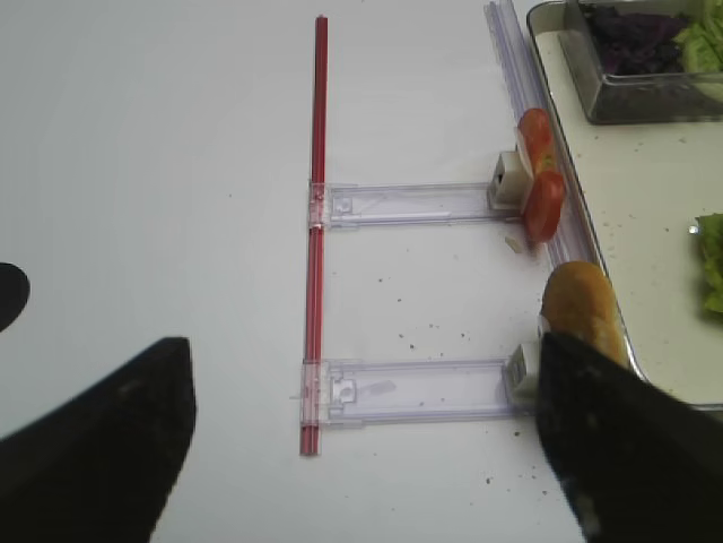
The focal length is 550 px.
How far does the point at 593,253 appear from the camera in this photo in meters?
0.369

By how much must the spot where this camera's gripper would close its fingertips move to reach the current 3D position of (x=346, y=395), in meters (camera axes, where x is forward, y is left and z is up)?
(0.211, 0.011, -0.062)

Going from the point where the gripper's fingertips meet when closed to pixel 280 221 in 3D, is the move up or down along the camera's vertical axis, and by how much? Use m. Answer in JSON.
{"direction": "up", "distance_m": 0.046}

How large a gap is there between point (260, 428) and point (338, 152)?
218mm

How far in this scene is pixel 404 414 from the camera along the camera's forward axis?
1.068 feet

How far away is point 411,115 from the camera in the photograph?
459mm

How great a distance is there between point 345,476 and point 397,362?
7.3 centimetres

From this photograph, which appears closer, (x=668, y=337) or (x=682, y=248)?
(x=668, y=337)

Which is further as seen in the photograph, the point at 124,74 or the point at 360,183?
the point at 124,74

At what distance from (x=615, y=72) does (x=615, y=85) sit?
3.1 cm

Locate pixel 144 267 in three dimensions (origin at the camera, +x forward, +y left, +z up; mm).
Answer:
(386, 152, -15)

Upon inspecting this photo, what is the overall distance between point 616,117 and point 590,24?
0.273 feet

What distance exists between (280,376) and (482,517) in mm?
138

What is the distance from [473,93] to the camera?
0.472m

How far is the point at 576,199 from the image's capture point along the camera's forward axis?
1.283 ft

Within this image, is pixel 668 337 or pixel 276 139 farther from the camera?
pixel 276 139

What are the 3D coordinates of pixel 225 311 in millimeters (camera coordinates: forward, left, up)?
(365, 91, -43)

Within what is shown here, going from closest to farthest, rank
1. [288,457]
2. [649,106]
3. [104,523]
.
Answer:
[104,523] < [288,457] < [649,106]

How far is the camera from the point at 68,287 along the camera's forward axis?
0.379 meters

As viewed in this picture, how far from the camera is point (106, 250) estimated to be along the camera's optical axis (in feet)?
1.294

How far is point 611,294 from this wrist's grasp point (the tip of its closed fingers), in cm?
18.1

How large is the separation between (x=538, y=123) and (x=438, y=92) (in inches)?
4.93

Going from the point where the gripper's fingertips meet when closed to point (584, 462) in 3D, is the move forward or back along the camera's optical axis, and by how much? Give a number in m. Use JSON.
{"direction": "back", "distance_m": 0.022}

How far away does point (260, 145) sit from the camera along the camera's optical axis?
446mm

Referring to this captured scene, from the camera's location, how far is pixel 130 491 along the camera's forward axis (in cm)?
9.2

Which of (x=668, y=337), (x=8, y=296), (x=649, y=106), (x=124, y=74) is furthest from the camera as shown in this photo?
(x=124, y=74)

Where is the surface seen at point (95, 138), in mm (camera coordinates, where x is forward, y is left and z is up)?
(454, 218, 87)
